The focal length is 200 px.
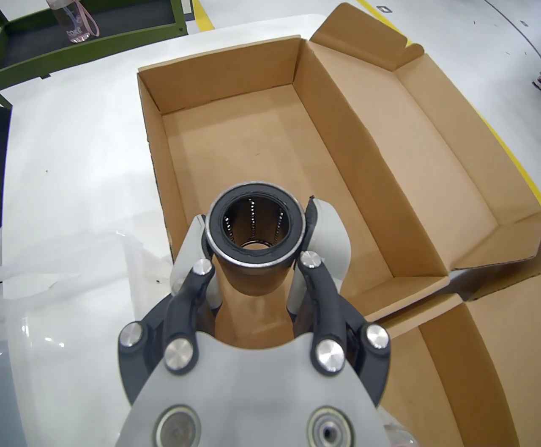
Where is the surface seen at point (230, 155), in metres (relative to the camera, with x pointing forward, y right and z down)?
(0.262, -0.045, -0.074)

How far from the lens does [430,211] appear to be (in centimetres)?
18.0

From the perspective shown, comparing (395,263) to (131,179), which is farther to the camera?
(131,179)

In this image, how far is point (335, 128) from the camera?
9.56 inches

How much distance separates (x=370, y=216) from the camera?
228mm

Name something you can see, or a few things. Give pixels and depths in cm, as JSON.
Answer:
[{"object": "dark cylindrical bearing", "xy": [255, 230], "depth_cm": 14.1}]

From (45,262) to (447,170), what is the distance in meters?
0.503

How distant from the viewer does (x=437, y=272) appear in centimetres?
16.6

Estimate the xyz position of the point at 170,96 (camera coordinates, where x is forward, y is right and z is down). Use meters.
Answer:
(0.260, -0.125, -0.153)

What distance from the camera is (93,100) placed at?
29.2 centimetres

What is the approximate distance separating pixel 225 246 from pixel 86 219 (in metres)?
0.237

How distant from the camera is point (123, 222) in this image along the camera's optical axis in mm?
234

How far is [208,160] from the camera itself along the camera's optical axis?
259mm

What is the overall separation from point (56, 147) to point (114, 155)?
9.2cm

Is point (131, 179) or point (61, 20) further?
point (61, 20)

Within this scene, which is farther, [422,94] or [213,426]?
[422,94]

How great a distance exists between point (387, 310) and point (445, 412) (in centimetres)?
16.0

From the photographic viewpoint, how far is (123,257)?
0.721 feet
